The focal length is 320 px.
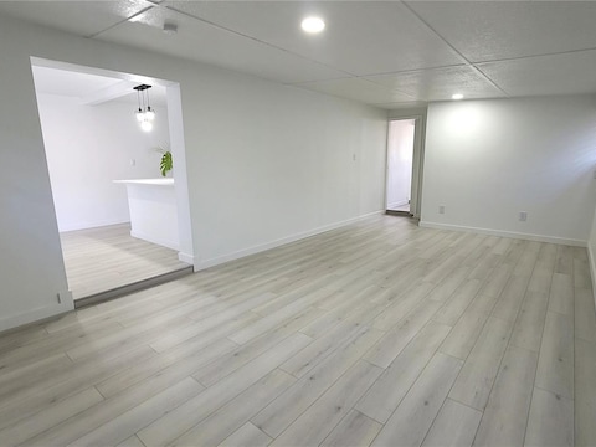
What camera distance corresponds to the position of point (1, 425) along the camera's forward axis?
5.55 ft

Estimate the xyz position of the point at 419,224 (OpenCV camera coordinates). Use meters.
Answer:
(2.41, 0.01, 6.46)

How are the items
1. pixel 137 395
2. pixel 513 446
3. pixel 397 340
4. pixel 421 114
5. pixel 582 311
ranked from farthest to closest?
pixel 421 114 > pixel 582 311 > pixel 397 340 > pixel 137 395 > pixel 513 446

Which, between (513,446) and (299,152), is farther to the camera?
(299,152)

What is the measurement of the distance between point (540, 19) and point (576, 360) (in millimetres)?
2329

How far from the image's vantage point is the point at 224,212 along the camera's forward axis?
13.4 feet

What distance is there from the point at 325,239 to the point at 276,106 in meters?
2.23

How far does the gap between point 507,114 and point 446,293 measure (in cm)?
375

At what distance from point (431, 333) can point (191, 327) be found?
6.23 feet

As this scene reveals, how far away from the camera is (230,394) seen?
6.20 ft

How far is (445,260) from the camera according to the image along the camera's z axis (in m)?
4.29

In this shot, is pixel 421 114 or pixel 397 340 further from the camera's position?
pixel 421 114

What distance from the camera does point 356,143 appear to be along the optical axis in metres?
6.46

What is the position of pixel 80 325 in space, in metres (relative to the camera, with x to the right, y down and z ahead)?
(-1.79, 0.84, 2.67)

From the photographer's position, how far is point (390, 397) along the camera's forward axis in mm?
1854

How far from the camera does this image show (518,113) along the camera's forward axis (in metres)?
5.21

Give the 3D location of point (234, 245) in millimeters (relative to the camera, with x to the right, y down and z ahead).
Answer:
(-844, 286, 4294)

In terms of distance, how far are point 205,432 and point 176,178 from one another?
2.79 metres

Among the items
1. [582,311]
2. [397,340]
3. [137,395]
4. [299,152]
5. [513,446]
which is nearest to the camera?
[513,446]

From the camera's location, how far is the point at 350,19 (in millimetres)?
2308

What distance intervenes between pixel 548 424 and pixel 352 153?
528 cm

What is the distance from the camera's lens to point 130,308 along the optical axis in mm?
2977

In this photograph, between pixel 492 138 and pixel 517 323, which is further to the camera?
pixel 492 138
